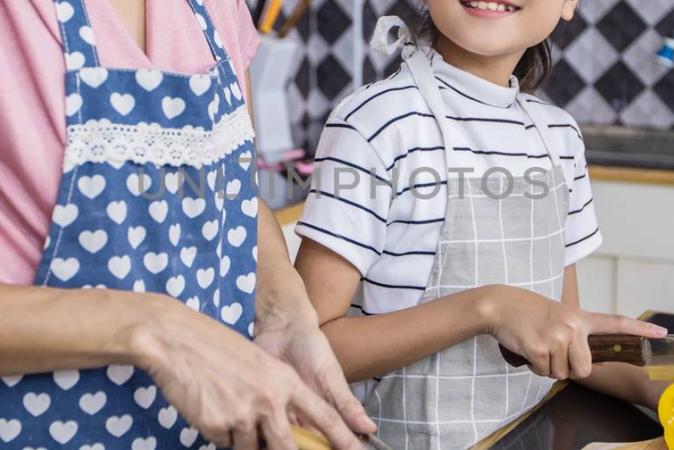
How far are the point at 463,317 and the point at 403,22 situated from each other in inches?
17.0

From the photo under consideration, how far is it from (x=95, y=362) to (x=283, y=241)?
336 mm

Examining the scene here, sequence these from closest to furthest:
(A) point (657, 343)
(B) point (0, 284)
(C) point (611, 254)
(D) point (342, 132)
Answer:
(B) point (0, 284), (A) point (657, 343), (D) point (342, 132), (C) point (611, 254)

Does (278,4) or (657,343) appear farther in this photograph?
(278,4)

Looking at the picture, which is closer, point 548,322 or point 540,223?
point 548,322

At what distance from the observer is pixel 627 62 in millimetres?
2999

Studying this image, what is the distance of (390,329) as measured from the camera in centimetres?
111

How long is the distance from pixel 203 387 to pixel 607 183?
194cm

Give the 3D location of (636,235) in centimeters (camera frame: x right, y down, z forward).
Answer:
(66, 2, 256)

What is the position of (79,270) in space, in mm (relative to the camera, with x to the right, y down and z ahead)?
(-193, 34, 873)

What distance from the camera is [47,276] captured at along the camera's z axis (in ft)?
2.83

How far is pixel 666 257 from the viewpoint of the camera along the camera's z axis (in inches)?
99.8

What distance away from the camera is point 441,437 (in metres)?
1.19

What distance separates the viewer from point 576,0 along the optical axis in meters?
1.32

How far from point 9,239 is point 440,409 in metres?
0.51

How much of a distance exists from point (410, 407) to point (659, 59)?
198cm

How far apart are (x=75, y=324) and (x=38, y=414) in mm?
143

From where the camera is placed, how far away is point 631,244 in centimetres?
257

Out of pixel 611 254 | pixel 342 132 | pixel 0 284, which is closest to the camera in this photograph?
pixel 0 284

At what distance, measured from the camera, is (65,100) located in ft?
2.81

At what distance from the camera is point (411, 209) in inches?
46.9

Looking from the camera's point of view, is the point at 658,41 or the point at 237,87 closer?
the point at 237,87

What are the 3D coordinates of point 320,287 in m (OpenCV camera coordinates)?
(-0.02, 0.06, 1.15)
